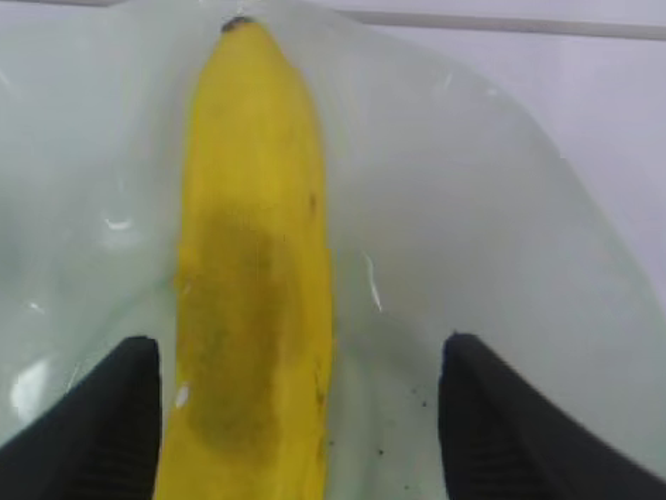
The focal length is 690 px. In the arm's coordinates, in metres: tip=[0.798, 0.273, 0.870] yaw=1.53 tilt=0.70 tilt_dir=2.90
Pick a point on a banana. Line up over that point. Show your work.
Banana: pixel (254, 297)
Spot straight below the gripper: (272, 396)
Offset right in the picture: about -0.005 m
Offset up in the picture: about 0.022 m
Picture right, in the arm's axes = (cos(yaw), sin(yaw)) = (cos(1.53), sin(1.53)) = (0.041, 0.999)
Picture up, in the arm's axes = (-sin(yaw), cos(yaw)) = (-0.999, 0.041)
Move = offset right * picture right + offset up * picture up = -0.005 * (0.041, 0.999) + 0.022 * (-0.999, 0.041) = (-0.022, -0.004) m
New position = tip + move = (0.798, 0.273) + (-0.022, -0.004) = (0.776, 0.269) m
Distance to move = sqrt((-0.022)^2 + (-0.004)^2) = 0.022 m
Already lined up (within 0.02 m)? 0.022 >= 0.02, so no
